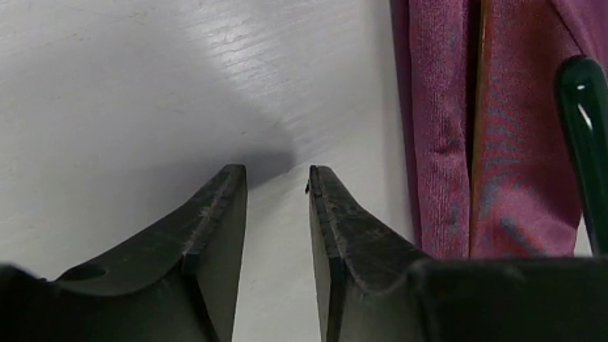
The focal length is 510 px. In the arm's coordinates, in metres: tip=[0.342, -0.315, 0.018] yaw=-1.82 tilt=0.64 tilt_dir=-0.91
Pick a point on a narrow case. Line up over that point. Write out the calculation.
Narrow case: pixel (443, 58)
Where the gripper would land: (269, 165)
Error right in the picture ≈ 0.050 m
Error up in the picture ≈ 0.030 m
Picture right, in the arm's axes = (cos(yaw), sin(yaw)) = (cos(-1.82), sin(-1.82)) = (-0.247, -0.969)
Picture up, in the arm's axes = (-sin(yaw), cos(yaw)) = (0.969, -0.247)
Move = error right · picture right + error up · picture up = 0.050 · (-0.247, -0.969) + 0.030 · (0.969, -0.247) = (0.017, -0.056) m
Goal = tip + move = (0.342, -0.315) + (0.017, -0.056) = (0.359, -0.371) m
Length of the move = √(0.017² + (-0.056)²) = 0.059 m
Lined up already (within 0.02 m)? 0.059 ≥ 0.02, so no
